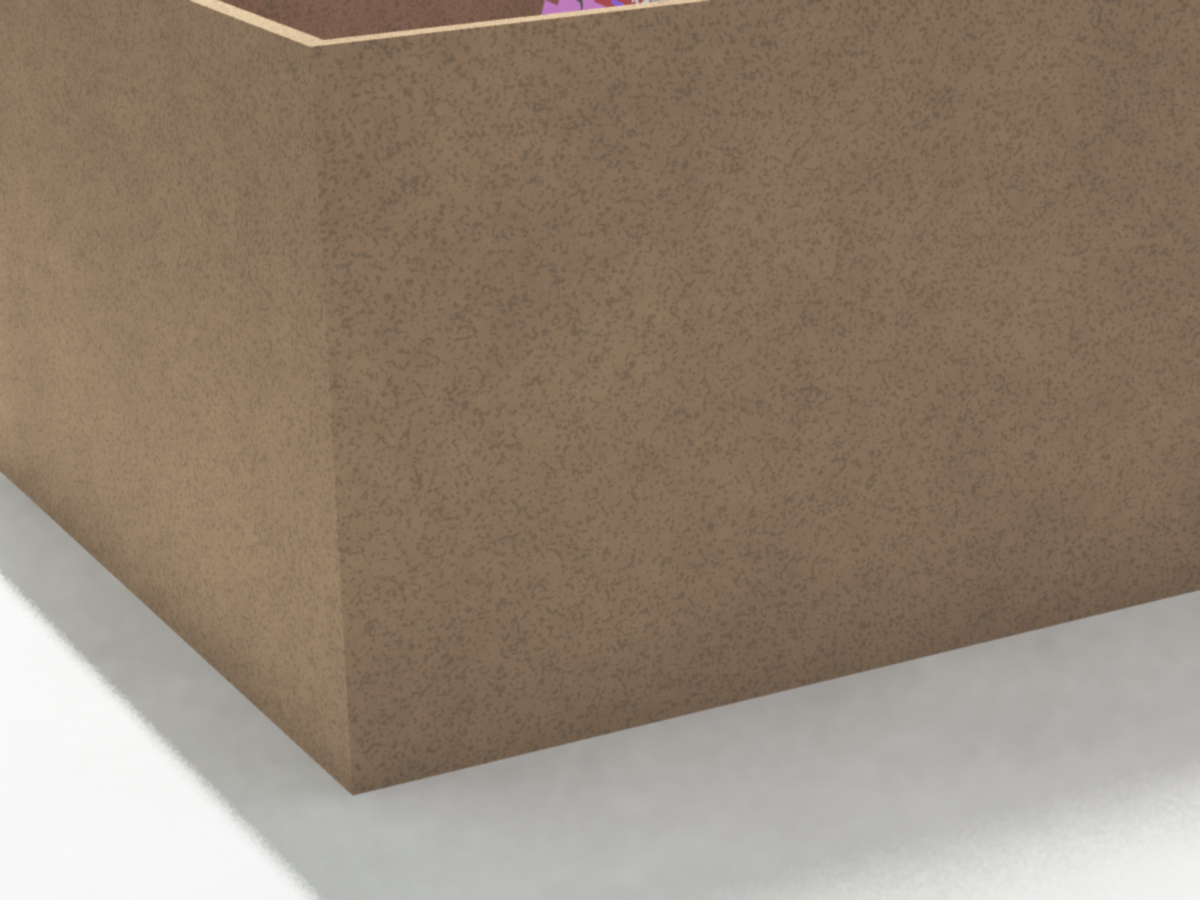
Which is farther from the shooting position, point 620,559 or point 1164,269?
point 1164,269

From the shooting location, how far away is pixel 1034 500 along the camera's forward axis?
0.93 meters

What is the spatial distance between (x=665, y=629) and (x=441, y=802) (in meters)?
0.09

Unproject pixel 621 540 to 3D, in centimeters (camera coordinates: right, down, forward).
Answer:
(0.6, 2.7, 85.7)

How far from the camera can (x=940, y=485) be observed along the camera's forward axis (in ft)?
2.98

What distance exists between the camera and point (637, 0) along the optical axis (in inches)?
39.38

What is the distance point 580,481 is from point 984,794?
0.15 metres

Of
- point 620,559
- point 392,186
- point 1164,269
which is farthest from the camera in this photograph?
point 1164,269

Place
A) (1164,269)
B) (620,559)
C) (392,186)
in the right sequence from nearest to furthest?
(392,186)
(620,559)
(1164,269)

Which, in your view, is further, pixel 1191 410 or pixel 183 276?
pixel 1191 410

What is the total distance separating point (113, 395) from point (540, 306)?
0.22 meters

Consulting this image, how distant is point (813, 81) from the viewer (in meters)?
0.85

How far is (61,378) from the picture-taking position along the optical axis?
40.51 inches

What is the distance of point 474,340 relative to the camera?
815 mm

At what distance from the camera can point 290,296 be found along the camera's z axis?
0.81m

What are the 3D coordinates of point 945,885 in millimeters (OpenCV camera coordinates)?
(93, 117, 774)

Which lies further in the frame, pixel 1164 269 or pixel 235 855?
pixel 1164 269

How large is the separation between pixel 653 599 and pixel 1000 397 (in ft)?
0.44

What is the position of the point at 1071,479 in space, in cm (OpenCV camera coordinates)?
(15.4, 1.0, 93.4)

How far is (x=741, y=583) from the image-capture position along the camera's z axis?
2.895 ft

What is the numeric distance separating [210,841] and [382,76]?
22.0 cm

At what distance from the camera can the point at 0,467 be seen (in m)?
1.12

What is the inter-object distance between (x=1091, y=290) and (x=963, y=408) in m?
0.06
